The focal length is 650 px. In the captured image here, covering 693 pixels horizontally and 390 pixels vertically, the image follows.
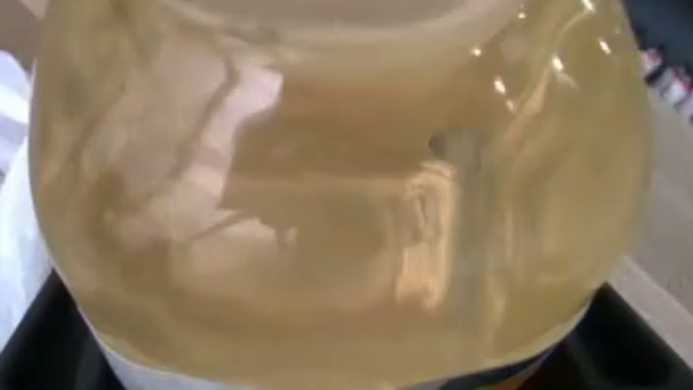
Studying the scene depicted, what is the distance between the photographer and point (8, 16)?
0.526 meters

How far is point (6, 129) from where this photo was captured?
327 millimetres

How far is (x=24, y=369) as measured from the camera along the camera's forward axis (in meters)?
0.080

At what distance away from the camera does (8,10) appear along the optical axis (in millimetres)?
531

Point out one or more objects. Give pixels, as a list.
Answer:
- bottle (349,214)
